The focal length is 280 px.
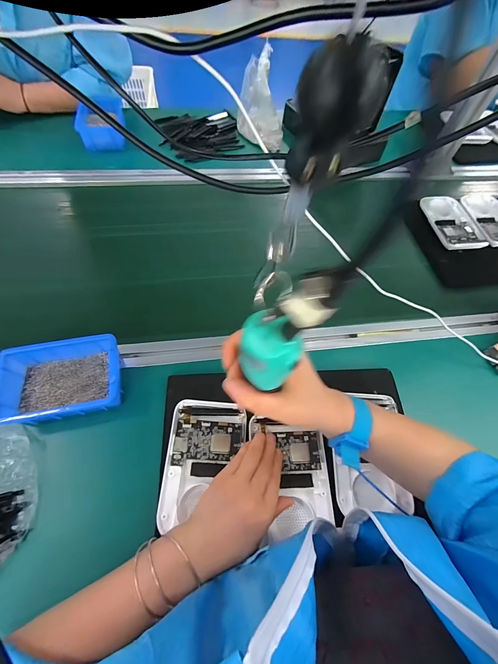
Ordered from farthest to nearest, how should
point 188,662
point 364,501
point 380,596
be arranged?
point 364,501 → point 380,596 → point 188,662

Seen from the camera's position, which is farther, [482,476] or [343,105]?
[343,105]

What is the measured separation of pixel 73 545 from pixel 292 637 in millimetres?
422

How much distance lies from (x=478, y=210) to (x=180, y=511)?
823 millimetres

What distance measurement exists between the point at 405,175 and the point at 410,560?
0.799 meters

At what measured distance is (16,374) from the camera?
1.254ft

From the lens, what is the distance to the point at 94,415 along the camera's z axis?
1.314ft

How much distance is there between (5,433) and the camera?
14.38 inches

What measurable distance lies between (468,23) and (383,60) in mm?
425

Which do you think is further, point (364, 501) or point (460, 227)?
point (460, 227)

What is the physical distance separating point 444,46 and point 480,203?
0.485 metres

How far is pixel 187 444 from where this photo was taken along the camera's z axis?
36.5 cm

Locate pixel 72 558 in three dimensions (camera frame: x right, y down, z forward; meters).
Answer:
(-0.268, 0.344, 0.432)

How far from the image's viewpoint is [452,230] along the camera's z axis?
594 mm

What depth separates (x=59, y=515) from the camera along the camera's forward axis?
16.64 inches

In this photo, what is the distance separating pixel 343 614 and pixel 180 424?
0.245 metres

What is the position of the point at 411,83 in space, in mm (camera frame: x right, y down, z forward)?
(474, -723, 828)

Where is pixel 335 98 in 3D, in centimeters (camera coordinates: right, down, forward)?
(19.5, -52.8, 64.4)

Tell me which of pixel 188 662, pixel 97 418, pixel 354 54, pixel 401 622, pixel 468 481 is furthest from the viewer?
pixel 354 54

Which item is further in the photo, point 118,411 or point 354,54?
point 354,54

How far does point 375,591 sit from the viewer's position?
23.0 centimetres

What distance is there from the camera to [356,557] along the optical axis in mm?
315

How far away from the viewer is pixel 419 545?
228 mm
